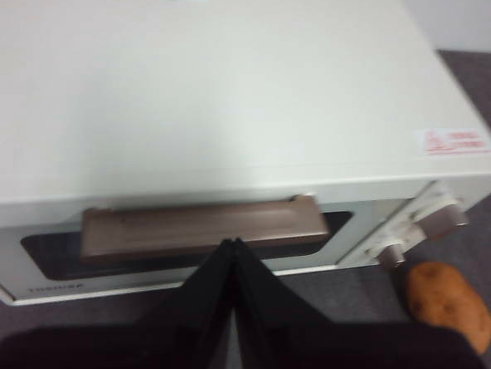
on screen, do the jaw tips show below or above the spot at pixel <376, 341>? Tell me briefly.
The jaw tips appear above the spot at pixel <376, 341> in the frame.

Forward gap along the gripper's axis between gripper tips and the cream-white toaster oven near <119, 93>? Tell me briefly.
136mm along the approach axis.

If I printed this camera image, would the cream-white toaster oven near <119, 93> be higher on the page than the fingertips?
Yes.

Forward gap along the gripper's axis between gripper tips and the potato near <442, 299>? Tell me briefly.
191mm along the approach axis.

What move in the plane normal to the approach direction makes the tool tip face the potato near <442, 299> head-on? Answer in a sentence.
Move 199mm right and 166mm down to align with the potato near <442, 299>.

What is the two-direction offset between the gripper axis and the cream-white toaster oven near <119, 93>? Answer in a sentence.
In gripper coordinates, pointing the fingers straight at the cream-white toaster oven near <119, 93> calls for a shift of 72mm left and 36mm up.

